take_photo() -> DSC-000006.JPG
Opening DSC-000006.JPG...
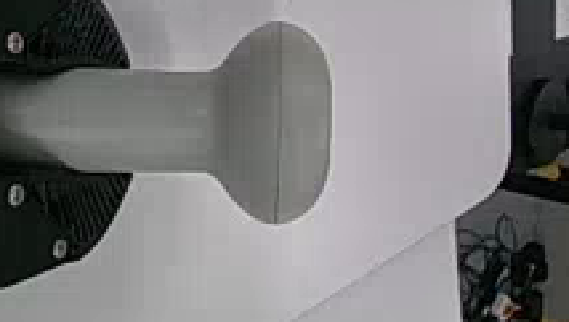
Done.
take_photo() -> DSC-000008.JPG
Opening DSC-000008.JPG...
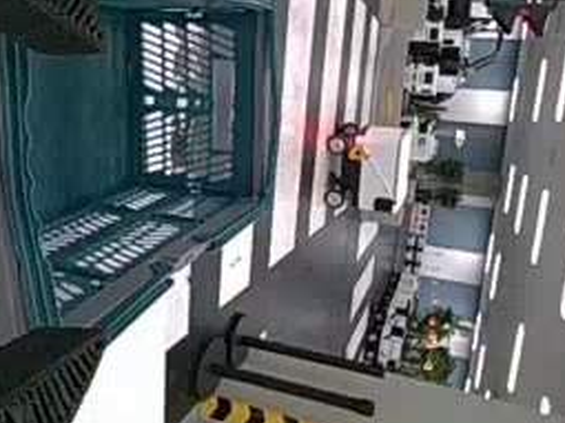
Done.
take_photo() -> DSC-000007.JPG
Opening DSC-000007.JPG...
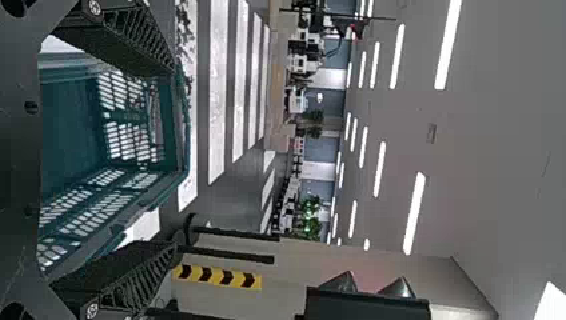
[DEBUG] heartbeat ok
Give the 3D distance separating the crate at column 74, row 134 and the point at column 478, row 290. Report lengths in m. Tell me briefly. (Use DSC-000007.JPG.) 3.15 m or so.
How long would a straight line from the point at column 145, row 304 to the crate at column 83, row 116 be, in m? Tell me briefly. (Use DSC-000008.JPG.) Just about 0.22 m.
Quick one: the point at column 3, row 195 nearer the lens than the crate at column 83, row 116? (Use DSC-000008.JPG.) Yes
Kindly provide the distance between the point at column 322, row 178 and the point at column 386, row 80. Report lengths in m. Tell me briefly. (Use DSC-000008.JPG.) That's roughly 3.09 m.
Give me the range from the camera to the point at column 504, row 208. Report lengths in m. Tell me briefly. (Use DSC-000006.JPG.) 2.03 m from the camera.
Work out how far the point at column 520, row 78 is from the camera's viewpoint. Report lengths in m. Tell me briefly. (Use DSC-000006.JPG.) I'd say 1.97 m.
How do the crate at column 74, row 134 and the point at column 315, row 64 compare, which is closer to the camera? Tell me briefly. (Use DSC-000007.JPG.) That would be the crate at column 74, row 134.
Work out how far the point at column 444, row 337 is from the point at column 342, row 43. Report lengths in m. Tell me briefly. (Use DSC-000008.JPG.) Somewhere around 7.74 m.
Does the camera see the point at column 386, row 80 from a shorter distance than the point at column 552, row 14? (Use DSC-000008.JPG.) Yes
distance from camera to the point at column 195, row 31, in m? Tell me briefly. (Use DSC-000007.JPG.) Roughly 2.53 m.
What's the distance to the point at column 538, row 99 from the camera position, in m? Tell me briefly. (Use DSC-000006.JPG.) The depth is 2.01 m.
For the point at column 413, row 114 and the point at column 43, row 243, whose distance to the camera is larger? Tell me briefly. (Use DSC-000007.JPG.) The point at column 413, row 114 is farther.
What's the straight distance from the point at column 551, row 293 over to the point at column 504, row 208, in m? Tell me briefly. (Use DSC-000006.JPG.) My estimate is 0.47 m.
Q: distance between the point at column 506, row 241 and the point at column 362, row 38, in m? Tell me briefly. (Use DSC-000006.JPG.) roughly 1.93 m
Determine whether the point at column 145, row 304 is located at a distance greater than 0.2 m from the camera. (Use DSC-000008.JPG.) Yes
